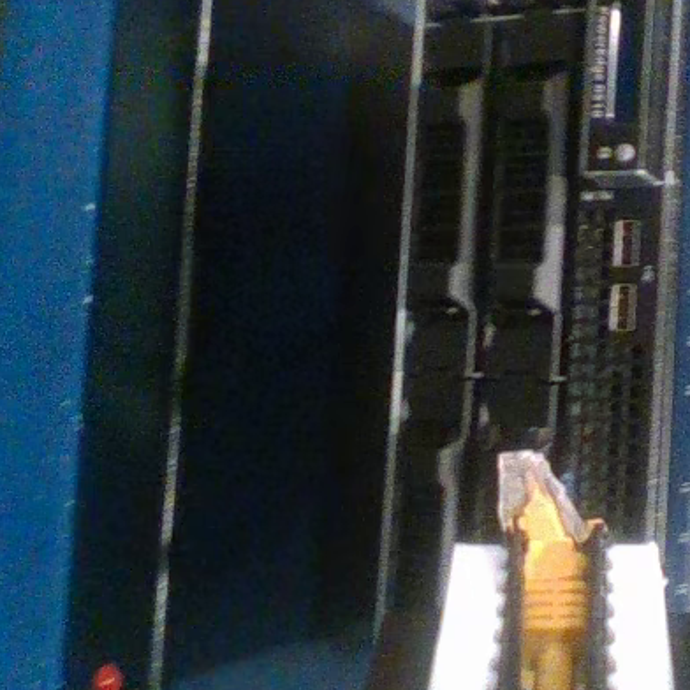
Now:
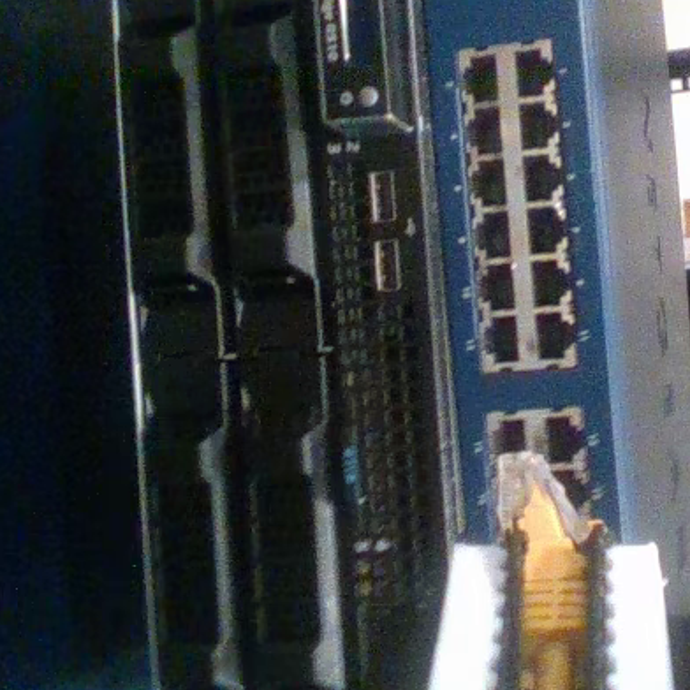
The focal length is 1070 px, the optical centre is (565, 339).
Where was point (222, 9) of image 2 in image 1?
[507, 64]
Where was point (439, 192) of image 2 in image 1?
[678, 244]
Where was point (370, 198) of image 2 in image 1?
[615, 243]
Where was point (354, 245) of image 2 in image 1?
[596, 286]
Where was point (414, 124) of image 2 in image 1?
[663, 178]
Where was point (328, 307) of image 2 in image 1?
[565, 340]
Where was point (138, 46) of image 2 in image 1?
[433, 92]
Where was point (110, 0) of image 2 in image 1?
[414, 40]
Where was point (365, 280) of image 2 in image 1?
[601, 319]
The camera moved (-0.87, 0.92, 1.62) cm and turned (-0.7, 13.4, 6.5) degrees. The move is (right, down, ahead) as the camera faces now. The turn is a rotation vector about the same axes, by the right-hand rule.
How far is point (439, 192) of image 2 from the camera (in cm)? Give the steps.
In image 1: (678, 244)
Lens distortion: small
Corrected for the turn = (678, 244) rotated by (0.7, -13.4, -6.5) degrees = (415, 232)
Disparity in y = 232 - 192 = 40 px
Pixels from centre = 232 - 339 = -107 px
Depth = (focal length * move down - pixels from centre * move ahead) / disparity = (1070 * 0.92 - (-107) * 1.62) / 40 = (984.4 - (-173.34)) / 40 = 1157.74 / 40 = 28.9 cm
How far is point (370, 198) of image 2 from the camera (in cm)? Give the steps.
In image 1: (615, 243)
Lens distortion: small
Corrected for the turn = (615, 243) rotated by (0.7, -13.4, -6.5) degrees = (350, 237)
Disparity in y = 237 - 198 = 39 px
Pixels from centre = 237 - 339 = -102 px
Depth = (focal length * move down - pixels from centre * move ahead) / disparity = (1070 * 0.92 - (-102) * 1.62) / 39 = (984.4 - (-165.24)) / 39 = 1149.64 / 39 = 29.5 cm
